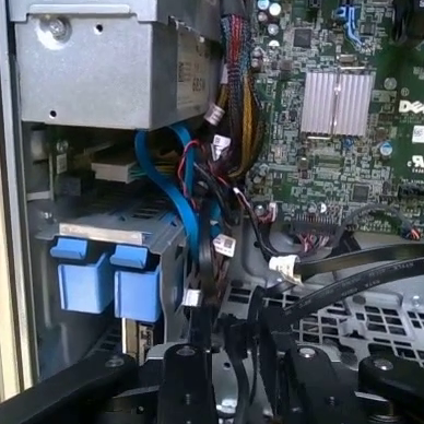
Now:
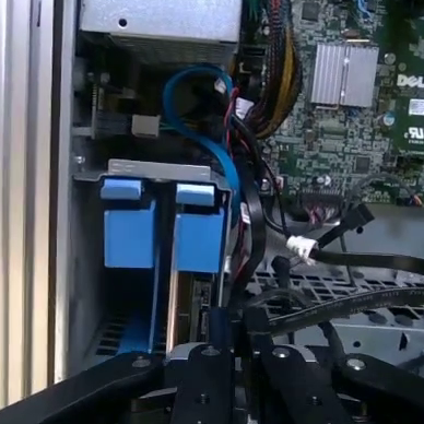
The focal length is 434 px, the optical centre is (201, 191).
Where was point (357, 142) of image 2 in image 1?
[355, 171]
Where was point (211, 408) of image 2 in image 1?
on the gripper
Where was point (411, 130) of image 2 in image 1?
[415, 159]
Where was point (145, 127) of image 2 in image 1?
[117, 175]
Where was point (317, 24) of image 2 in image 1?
[310, 51]
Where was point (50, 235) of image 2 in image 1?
[13, 286]
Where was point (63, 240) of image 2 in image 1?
[22, 291]
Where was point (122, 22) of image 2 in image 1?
[53, 113]
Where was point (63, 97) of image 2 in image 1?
[10, 178]
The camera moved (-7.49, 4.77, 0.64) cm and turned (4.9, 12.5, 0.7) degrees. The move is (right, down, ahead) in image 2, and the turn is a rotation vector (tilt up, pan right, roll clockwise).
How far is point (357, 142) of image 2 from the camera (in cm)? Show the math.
In image 1: (355, 171)
Lens distortion: small
Without the rotation = (355, 171) rotated by (-4.9, -12.5, -0.7) degrees = (254, 207)
Parallax in x = 254 - 357 = -103 px
Pixels from centre = 254 - 201 = 53 px
Depth = (focal length · move right - pixels from centre · move ahead) / parallax = (434 · (-7.49) - 53 · 0.64) / (-103) = (-3250.66 - 33.92) / (-103) = -3284.58 / (-103) = 31.9 cm
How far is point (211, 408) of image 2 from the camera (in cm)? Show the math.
In image 1: it moves with the camera, so can't triangulate
Depth by eye ≈ 8.6 cm
